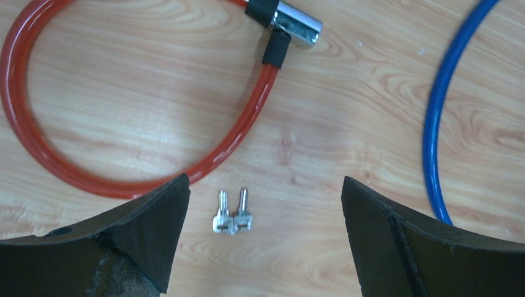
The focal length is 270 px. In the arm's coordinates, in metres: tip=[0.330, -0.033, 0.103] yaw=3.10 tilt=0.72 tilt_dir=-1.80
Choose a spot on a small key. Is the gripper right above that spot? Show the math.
Small key: pixel (225, 226)
Spot straight below the gripper: (247, 150)
Gap right in the image ~ -0.021 m
Gap up in the image ~ -0.072 m
Image right, in the arm's axes = (cos(yaw), sin(yaw)) = (cos(3.10), sin(3.10)) = (-0.999, 0.042)
Image up, in the arm's axes = (-sin(yaw), cos(yaw)) = (-0.042, -0.999)
Move = gap right * image right + gap up * image up = -0.021 * (-0.999, 0.042) + (-0.072) * (-0.042, -0.999) = (0.024, 0.071) m
Goal = tip + move = (0.330, -0.033) + (0.024, 0.071) = (0.354, 0.038) m
Length of the move = sqrt(0.024**2 + 0.071**2) = 0.075 m
Lined up (within 0.02 m)? 0.075 >= 0.02, so no
